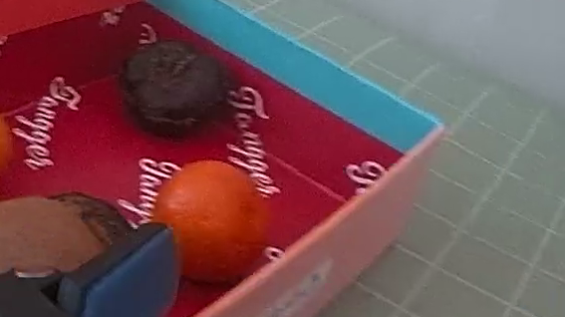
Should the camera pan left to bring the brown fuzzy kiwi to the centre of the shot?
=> yes
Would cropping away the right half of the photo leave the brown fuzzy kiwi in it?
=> yes
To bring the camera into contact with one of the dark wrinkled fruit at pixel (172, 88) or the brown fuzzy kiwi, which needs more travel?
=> the dark wrinkled fruit
